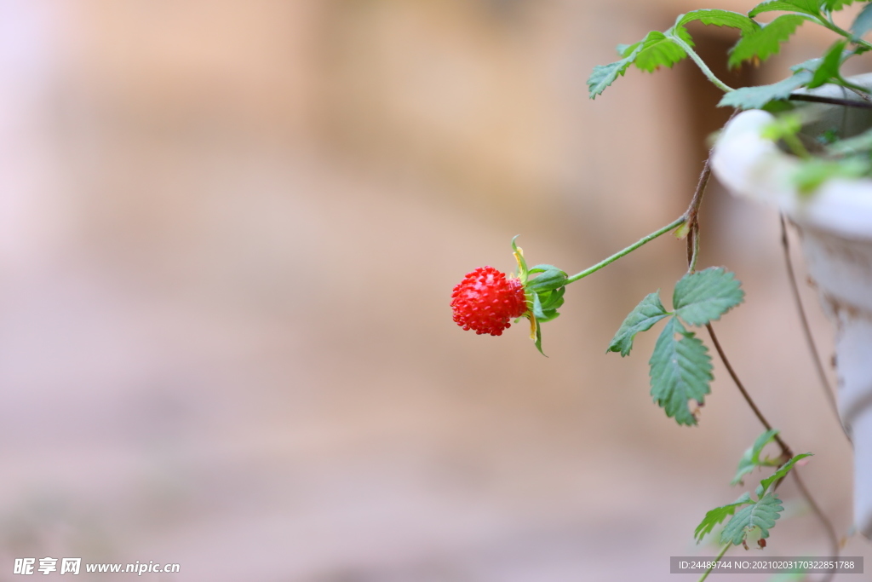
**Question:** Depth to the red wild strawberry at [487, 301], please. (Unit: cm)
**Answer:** About 18.0cm.

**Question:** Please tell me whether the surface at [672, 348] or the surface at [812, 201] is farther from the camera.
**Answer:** The surface at [672, 348].

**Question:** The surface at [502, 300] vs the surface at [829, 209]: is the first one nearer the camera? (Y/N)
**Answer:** N.

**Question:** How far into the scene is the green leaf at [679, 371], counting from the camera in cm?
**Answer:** About 16.6cm.

